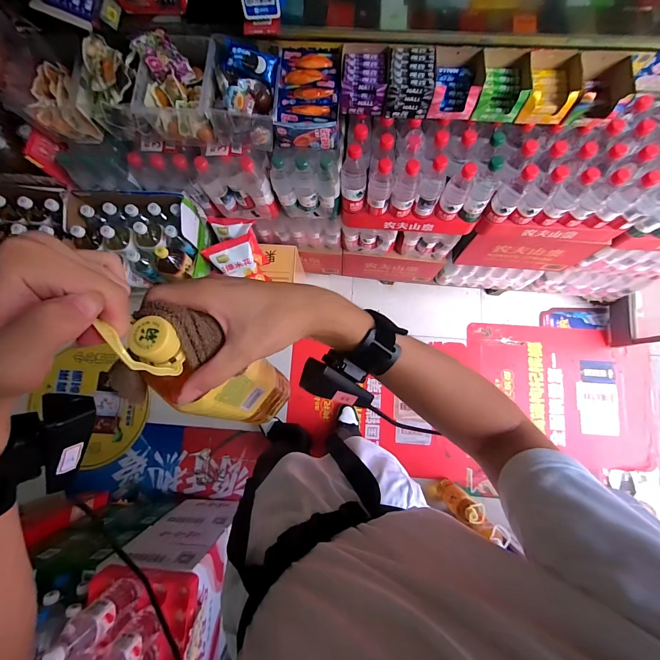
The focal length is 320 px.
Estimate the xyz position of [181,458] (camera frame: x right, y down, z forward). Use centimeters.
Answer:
(-66.3, 57.4, 142.7)

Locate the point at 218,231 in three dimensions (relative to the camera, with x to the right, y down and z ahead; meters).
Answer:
(-0.358, -0.317, 1.028)

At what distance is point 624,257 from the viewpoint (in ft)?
3.458

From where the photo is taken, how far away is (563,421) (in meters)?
1.388

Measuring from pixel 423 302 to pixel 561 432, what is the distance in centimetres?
81.2

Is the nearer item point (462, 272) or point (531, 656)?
point (531, 656)

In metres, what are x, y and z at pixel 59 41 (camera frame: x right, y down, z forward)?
(-0.635, -0.677, 0.749)

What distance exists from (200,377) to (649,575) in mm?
291

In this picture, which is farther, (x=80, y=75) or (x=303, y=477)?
(x=80, y=75)

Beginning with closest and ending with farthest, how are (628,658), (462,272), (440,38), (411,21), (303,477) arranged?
(628,658) → (303,477) → (440,38) → (411,21) → (462,272)

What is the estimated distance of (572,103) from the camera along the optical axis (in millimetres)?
705

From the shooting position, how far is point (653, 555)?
18.3cm

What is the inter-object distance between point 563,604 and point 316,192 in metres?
0.898

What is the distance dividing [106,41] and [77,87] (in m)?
0.127

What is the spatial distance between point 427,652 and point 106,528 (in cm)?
124.2

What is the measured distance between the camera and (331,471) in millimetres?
477

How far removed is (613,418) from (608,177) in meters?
1.116

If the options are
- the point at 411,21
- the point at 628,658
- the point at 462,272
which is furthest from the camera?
the point at 462,272

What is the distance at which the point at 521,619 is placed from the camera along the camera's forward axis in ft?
0.605

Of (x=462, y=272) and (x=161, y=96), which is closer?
(x=161, y=96)

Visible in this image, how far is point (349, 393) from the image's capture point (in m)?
0.296

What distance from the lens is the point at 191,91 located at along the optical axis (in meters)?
0.735

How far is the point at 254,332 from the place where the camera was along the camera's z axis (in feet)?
0.773
